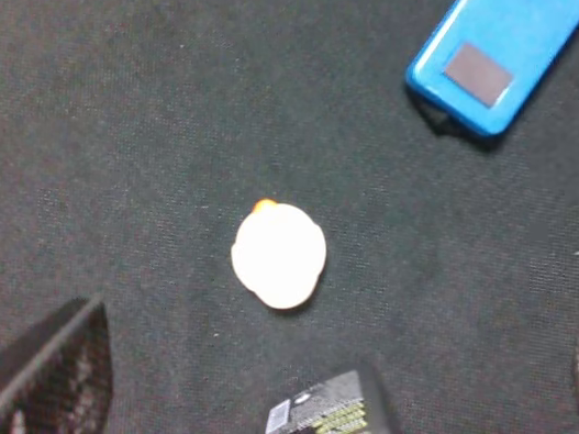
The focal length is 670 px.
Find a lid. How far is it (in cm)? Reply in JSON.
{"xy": [280, 256], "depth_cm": 32.7}
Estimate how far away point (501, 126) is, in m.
0.323
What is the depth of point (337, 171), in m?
0.344
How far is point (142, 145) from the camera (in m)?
0.344
